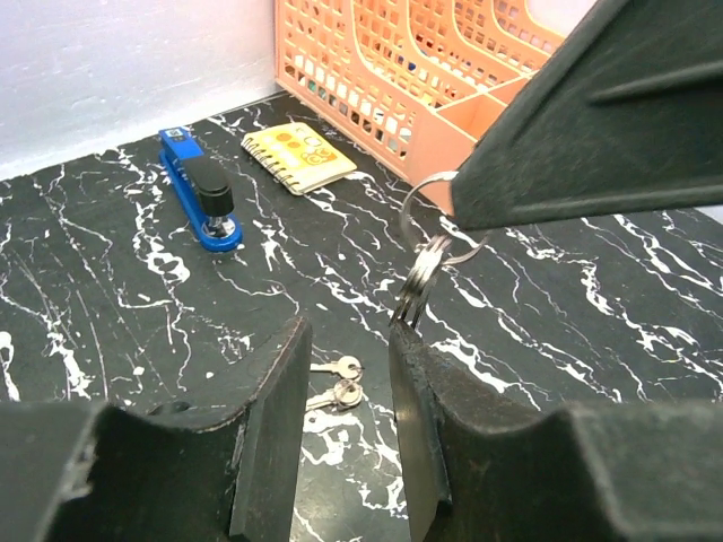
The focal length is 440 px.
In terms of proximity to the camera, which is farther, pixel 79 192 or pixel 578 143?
pixel 79 192

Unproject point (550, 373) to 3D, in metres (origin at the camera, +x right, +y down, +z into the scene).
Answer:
(0.158, 0.079, 0.353)

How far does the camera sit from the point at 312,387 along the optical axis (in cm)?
31.8

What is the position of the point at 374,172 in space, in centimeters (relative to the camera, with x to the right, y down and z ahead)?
(2.4, -11.3, 49.2)

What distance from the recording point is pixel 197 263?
37.7 centimetres

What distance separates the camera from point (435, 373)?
0.315 ft

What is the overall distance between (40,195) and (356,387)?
1.115 ft

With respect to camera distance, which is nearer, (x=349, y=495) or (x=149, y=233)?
(x=349, y=495)

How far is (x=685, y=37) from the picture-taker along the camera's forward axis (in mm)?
80

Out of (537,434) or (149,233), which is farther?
(149,233)

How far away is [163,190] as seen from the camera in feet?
1.406

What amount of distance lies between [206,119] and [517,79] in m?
0.357

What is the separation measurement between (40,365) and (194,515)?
0.317 meters

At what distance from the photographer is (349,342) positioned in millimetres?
347

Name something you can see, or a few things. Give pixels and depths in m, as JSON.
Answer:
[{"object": "blue stapler", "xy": [201, 195], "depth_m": 0.354}, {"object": "yellow notepad", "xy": [296, 156], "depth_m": 0.472}]

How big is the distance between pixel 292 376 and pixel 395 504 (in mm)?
210

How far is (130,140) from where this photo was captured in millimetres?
471

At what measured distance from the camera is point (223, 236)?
38.8cm
